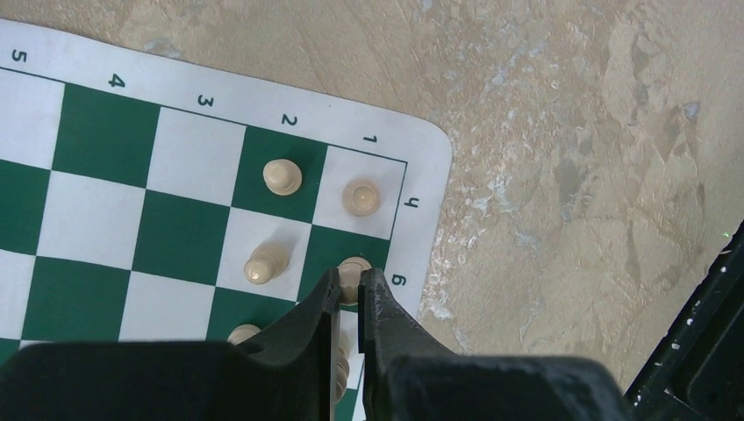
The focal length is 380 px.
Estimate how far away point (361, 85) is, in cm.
17.2
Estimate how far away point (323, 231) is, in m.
0.174
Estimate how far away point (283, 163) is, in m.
0.163
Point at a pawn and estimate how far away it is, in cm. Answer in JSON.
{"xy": [282, 174], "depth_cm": 16.1}
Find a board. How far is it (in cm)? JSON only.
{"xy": [143, 135], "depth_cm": 16.2}
